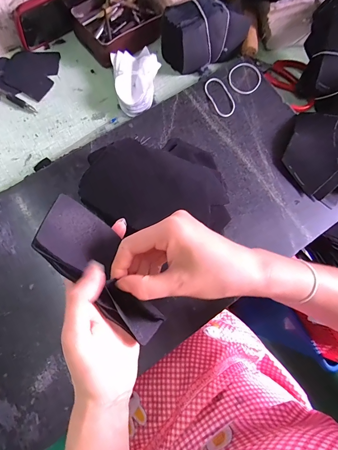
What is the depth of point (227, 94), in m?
0.422
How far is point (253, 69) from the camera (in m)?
0.433
